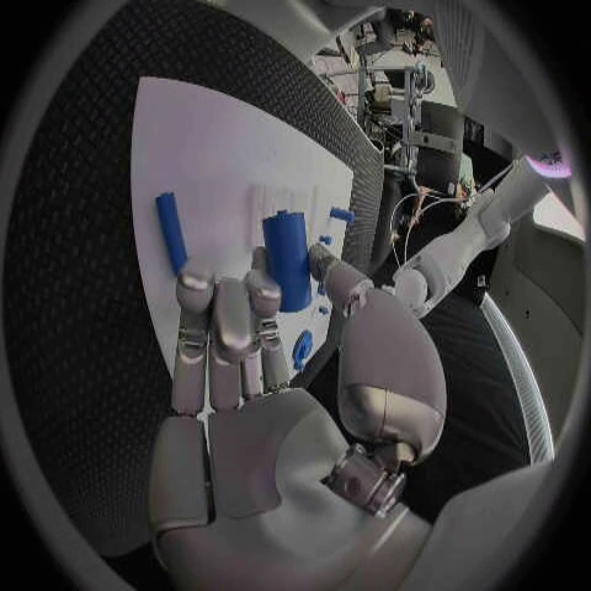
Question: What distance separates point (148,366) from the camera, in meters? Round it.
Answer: Looks like 0.12m.

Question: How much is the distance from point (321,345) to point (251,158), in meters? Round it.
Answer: It comes to 0.43m.

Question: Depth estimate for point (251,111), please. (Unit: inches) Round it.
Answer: Somewhere near 5in.

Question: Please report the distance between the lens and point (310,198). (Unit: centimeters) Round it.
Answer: Around 23cm.

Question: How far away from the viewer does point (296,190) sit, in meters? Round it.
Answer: That's 0.21m.

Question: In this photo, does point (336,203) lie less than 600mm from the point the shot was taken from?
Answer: yes

